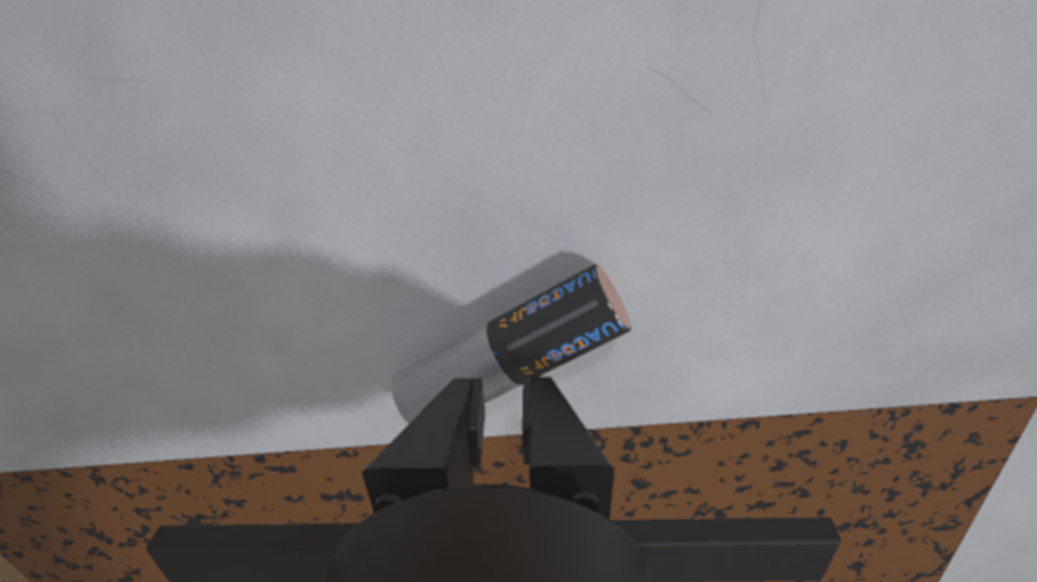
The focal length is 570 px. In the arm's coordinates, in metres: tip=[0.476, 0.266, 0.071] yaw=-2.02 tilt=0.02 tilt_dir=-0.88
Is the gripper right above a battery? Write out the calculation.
Battery: at (519, 342)
Going straight down, the gripper lands at: (505, 371)
Offset right in the picture ≈ 0.004 m
Offset up in the picture ≈ 0.008 m
Picture right, in the arm's axes = (cos(yaw), sin(yaw)) = (cos(-2.02), sin(-2.02)) = (-0.434, -0.901)
Picture up, in the arm's axes = (-sin(yaw), cos(yaw)) = (0.901, -0.434)
Move = offset right × picture right + offset up × picture up = 0.004 × (-0.434, -0.901) + 0.008 × (0.901, -0.434) = (0.005, -0.007) m
New position = tip + move = (0.476, 0.266) + (0.005, -0.007) = (0.481, 0.259) m
Distance to move = √(0.005² + (-0.007)²) = 0.009 m
Lined up (within 0.02 m)? 0.009 < 0.02, so yes
